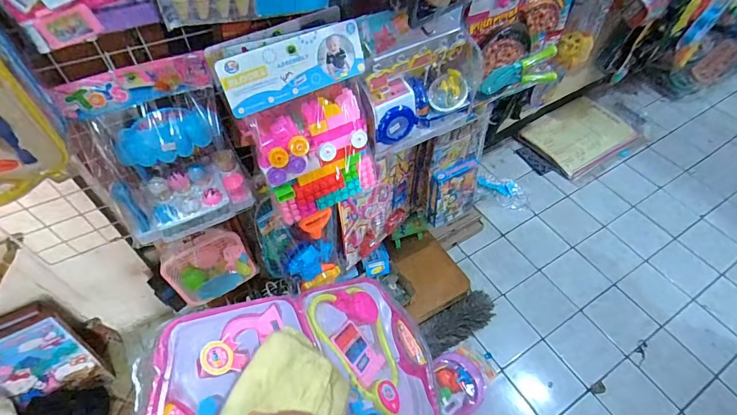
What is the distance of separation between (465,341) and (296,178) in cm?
97.4

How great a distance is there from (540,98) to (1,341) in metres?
2.131

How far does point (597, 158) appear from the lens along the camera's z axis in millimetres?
2072

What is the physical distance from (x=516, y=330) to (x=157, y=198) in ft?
4.076

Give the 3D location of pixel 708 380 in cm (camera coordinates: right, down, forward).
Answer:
(108.9, 55.4, 126.2)

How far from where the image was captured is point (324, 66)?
1.971ft

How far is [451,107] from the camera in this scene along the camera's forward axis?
749 mm

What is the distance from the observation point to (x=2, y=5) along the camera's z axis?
1.440 ft

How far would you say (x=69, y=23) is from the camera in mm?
457

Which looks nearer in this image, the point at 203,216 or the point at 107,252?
the point at 203,216

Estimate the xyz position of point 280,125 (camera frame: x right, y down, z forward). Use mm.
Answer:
(-134, -124, 595)

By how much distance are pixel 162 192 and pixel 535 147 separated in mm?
1869

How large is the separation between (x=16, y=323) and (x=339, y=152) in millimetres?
1088

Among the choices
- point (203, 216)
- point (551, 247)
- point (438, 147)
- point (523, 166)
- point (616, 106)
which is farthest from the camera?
point (616, 106)

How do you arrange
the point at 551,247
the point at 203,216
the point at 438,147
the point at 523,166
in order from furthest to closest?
the point at 523,166 → the point at 551,247 → the point at 438,147 → the point at 203,216

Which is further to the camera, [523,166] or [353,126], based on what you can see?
[523,166]

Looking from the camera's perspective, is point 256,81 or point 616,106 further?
point 616,106

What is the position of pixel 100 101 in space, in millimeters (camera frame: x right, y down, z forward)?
(-401, -159, 588)

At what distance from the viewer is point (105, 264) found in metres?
1.198

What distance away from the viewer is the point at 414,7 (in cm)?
51.0

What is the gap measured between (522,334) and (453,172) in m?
0.681

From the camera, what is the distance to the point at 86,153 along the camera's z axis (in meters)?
0.630

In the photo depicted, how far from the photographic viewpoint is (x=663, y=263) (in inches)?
62.03
